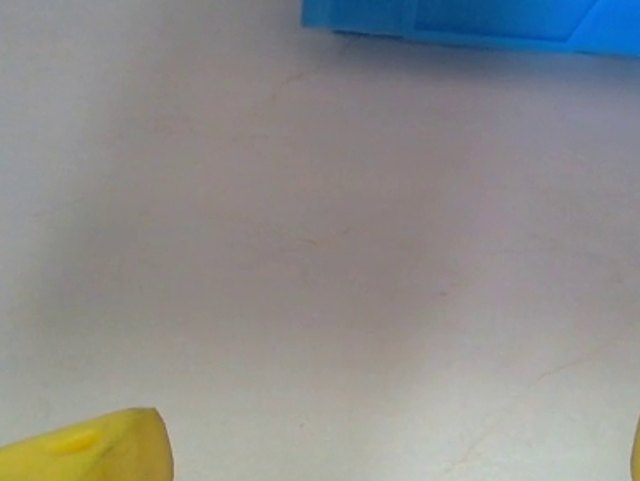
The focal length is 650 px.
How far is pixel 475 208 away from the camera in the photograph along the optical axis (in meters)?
0.250

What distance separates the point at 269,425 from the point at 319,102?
12.7cm

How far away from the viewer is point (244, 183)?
9.78 inches

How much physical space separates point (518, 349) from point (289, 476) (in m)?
0.089

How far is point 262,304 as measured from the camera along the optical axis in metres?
0.230

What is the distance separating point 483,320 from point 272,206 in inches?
3.45

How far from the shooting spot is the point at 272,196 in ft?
0.810

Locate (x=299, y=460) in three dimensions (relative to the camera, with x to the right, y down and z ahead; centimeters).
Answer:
(-0.6, 6.9, 21.1)

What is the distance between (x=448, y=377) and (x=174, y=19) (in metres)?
0.184

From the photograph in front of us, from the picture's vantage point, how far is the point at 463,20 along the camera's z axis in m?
0.246

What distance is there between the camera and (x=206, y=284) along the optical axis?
0.232 metres

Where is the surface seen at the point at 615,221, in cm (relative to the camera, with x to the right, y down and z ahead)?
(11.9, -0.7, 25.2)

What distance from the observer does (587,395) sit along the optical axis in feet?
0.733

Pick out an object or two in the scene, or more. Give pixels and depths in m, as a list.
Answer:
- white worktop (358,233): 0.243 m

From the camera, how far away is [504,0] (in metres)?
0.234

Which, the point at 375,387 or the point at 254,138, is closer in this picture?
the point at 375,387

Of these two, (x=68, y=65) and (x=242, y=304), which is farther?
(x=68, y=65)

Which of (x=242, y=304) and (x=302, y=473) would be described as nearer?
(x=302, y=473)
